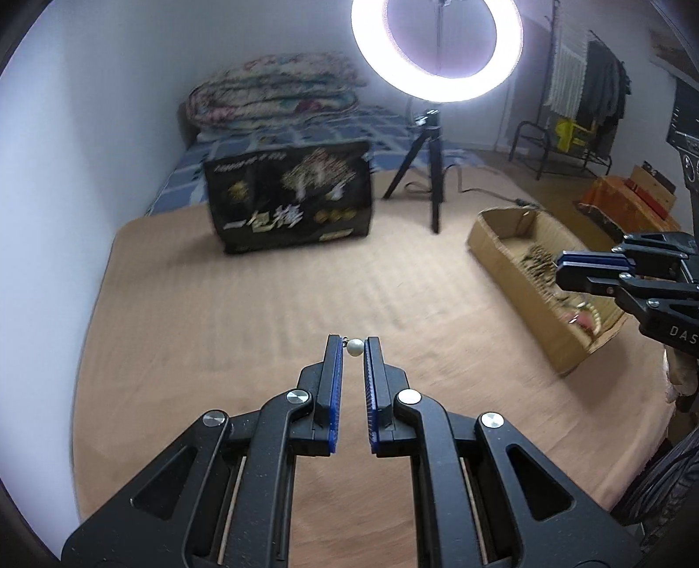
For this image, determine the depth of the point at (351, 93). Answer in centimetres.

Its depth is about 92.9 cm.

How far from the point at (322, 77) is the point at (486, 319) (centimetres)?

Somewhere around 103.1 cm.

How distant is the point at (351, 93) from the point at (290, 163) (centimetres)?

88.1 cm or so.

